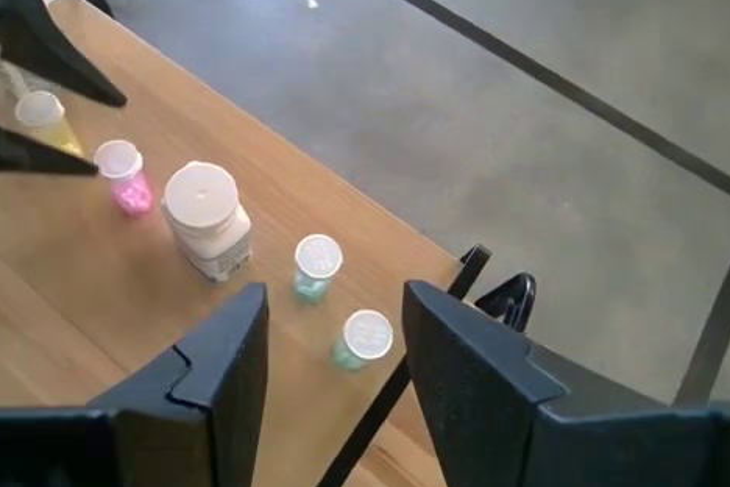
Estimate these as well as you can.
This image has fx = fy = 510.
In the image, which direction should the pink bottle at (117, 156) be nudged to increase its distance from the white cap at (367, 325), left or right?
Left.
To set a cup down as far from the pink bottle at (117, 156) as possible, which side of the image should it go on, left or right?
Right.
